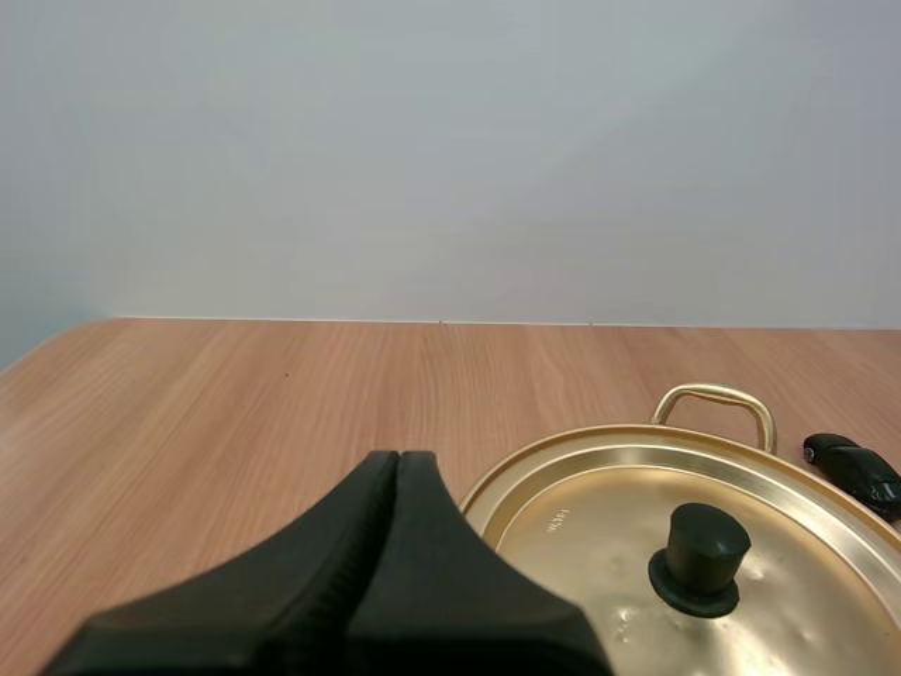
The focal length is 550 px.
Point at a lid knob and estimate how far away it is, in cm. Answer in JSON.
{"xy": [693, 571], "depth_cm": 16.5}
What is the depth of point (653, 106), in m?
0.418
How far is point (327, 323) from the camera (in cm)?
50.6
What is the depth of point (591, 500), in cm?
22.1
